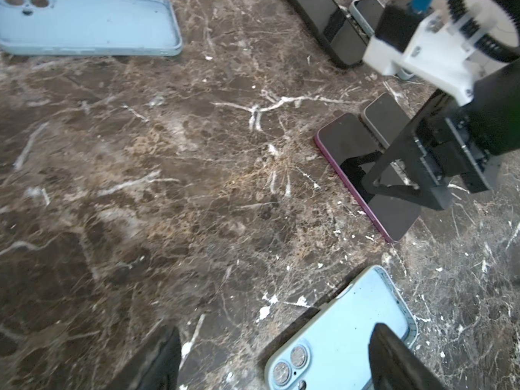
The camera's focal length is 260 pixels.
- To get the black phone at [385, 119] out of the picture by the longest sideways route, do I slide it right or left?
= left
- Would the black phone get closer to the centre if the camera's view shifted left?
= no
